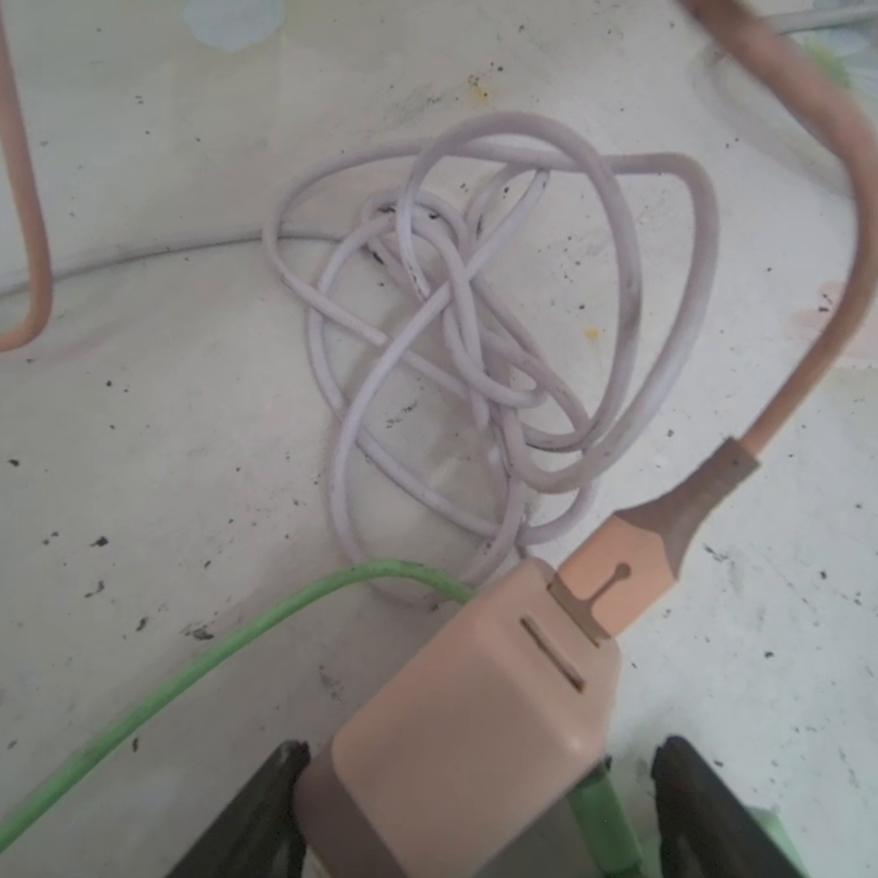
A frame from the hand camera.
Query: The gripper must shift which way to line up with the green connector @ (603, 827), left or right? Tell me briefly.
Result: To reach the green connector @ (603, 827), the hand has to go right.
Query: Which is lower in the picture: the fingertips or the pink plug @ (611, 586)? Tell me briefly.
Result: In the picture, the fingertips appear lower than the pink plug @ (611, 586).
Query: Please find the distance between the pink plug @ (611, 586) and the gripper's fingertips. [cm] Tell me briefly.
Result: The gap from the gripper tips to the pink plug @ (611, 586) is around 4 cm.
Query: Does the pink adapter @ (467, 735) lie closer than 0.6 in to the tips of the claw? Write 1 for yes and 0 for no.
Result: 0
